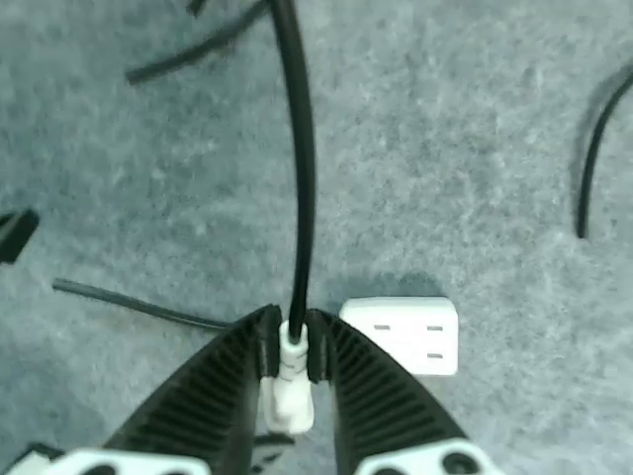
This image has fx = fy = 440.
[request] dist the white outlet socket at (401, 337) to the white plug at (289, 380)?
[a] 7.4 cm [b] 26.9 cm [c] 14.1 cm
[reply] a
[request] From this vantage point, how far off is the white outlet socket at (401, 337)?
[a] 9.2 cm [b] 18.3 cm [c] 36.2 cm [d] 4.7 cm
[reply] b
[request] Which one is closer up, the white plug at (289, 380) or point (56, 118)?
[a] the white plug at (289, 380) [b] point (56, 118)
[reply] a
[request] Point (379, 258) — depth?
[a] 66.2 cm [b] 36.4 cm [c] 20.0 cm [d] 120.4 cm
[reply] c
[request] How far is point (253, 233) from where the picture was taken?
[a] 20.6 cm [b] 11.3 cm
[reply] a
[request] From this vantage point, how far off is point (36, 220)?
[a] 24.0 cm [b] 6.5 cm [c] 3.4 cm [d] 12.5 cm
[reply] d
